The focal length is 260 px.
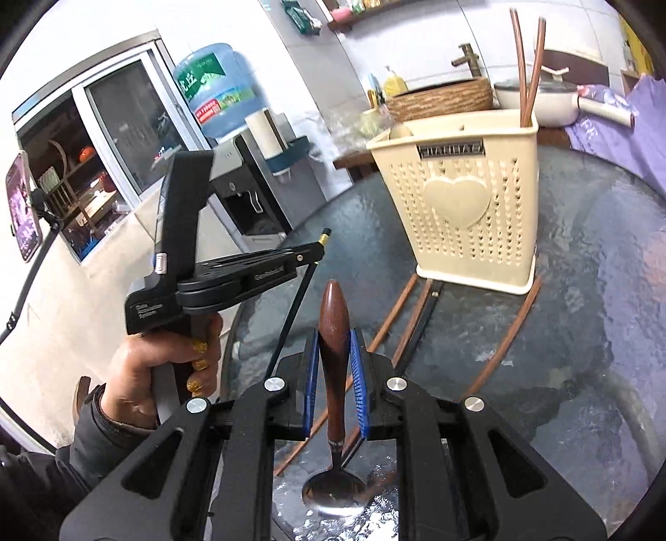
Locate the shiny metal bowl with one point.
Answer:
[333, 491]

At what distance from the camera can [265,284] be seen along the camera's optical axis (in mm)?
156

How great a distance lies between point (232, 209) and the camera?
3.403 feet

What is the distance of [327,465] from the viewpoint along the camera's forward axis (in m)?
0.161

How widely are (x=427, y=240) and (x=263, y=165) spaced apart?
2.480ft

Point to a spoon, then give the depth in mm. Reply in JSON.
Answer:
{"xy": [333, 329], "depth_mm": 119}

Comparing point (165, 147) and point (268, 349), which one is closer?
point (268, 349)

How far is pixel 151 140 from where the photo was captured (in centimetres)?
84.2

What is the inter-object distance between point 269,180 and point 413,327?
794mm

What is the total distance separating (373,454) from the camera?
15.6 centimetres

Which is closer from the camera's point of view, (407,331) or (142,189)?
(407,331)

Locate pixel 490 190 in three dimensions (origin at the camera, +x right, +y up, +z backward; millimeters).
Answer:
(115, 57, -156)

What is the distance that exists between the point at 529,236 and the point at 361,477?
22.6 centimetres

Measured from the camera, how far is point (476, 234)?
193 millimetres

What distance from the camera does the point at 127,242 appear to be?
75.2cm

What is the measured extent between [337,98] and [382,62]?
313 mm

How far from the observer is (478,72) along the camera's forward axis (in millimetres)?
638

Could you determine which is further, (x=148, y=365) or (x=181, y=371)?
(x=181, y=371)

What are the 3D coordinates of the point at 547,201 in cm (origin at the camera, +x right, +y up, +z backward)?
(31.3, 9.8, -26.5)

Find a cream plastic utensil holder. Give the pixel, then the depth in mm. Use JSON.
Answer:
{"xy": [470, 208], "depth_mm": 178}

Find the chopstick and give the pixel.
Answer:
(291,316)
